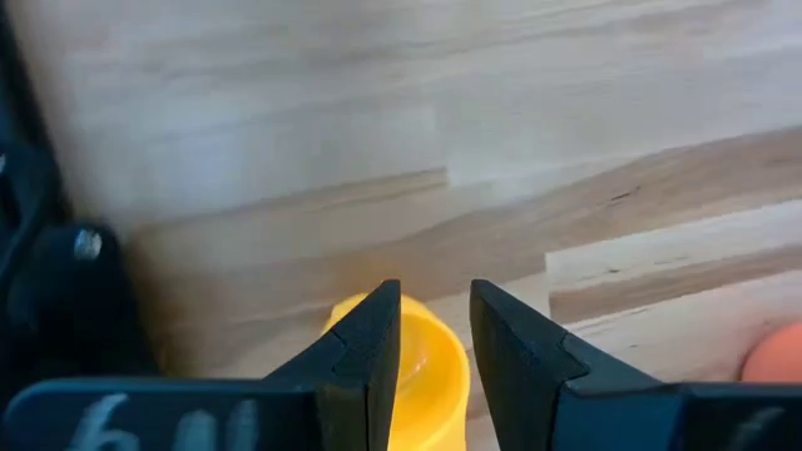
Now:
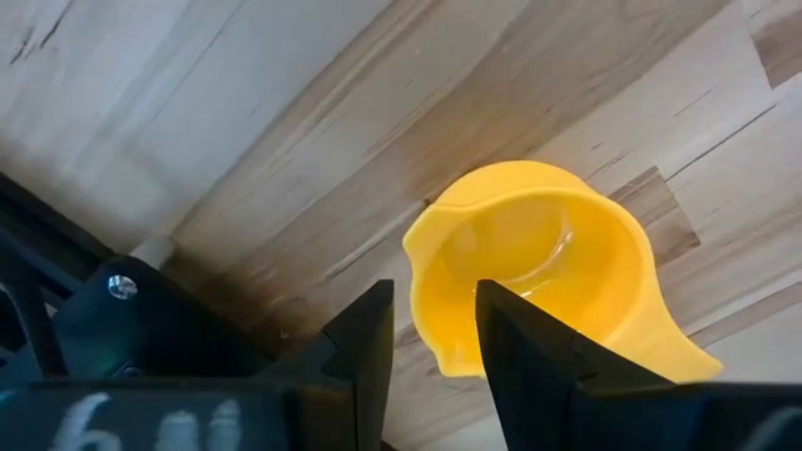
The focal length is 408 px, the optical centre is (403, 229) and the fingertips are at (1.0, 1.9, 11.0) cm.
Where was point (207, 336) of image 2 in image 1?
[115, 322]
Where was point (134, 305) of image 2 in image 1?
[82, 266]
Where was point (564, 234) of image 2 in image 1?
[421, 357]
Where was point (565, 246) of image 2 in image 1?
[421, 367]
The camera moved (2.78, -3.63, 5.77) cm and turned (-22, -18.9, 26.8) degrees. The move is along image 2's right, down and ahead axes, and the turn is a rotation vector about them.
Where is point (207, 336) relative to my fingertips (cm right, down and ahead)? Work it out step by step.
Match in image 1: (115, 322)
Lens distortion: small
With the camera's turn undone = (115, 322) rotated by (22, 18.9, -26.8) degrees = (314, 236)
Shift in x = 314 − 207 = 107 px
Pixels from centre = 314 − 403 = -89 px
Depth = (focal length × move right − pixels from centre × move ahead) / shift = (408 × 2.78 − (-89) × 5.77) / 107 = (1134.24 − (-513.53)) / 107 = 1647.77 / 107 = 15.4 cm
Right of the camera = (x − centre x) × depth / focal length = (207 − 403) × 15.4 / 408 = -7.4 cm
Down from the camera = (y − centre y) × depth / focal length = (336 − 229) × 15.4 / 408 = 4.0 cm
From the fingertips = (right, down, depth) − fingertips = (-7.4, 4.0, 15.4) − (1.0, 1.9, 11.0) = (-8.4, 2.1, 4.4) cm
Would closing now pinch that exact spot? no
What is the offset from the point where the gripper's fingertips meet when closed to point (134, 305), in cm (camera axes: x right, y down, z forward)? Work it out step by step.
Match in image 1: (82, 266)
Lens distortion: small
With the camera's turn undone = (82, 266) rotated by (22, 18.9, -26.8) degrees = (268, 208)
Shift in x = 268 − 134 = 134 px
Pixels from centre = 268 − 403 = -135 px
Depth = (focal length × move right − pixels from centre × move ahead) / shift = (408 × 2.78 − (-135) × 5.77) / 134 = (1134.24 − (-778.95)) / 134 = 1913.19 / 134 = 14.3 cm
Right of the camera ≈ -9.6 cm
Down from the camera ≈ 2.7 cm
From the fingertips = (right, down, depth) − fingertips = (-9.6, 2.7, 14.3) − (1.0, 1.9, 11.0) = (-10.6, 0.8, 3.3) cm
Would closing now pinch that exact spot? no
